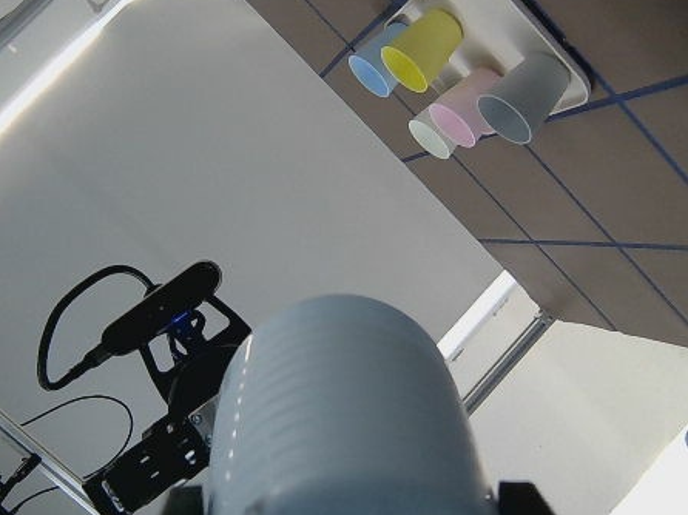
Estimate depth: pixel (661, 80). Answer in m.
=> 0.727 m
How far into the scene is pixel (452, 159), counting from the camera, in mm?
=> 1285 mm
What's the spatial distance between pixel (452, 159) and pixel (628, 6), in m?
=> 0.615 m
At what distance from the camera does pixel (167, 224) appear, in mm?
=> 2413 mm
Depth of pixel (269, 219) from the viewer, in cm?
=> 250.1 cm
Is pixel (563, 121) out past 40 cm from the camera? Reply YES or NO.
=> YES
